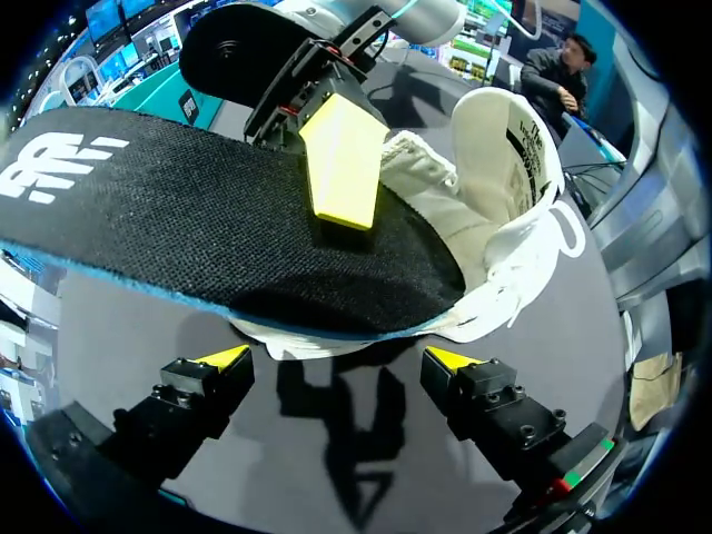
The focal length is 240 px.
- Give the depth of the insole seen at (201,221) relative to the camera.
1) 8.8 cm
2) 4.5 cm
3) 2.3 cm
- 2) 4.5 cm
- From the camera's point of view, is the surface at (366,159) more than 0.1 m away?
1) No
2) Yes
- 1) No
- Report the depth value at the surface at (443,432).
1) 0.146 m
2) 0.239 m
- 1) 0.146 m
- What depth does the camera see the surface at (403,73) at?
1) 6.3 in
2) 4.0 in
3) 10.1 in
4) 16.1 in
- 4) 16.1 in
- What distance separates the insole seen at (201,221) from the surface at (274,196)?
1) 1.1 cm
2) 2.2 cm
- 2) 2.2 cm
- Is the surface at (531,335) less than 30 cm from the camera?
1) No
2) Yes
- 2) Yes
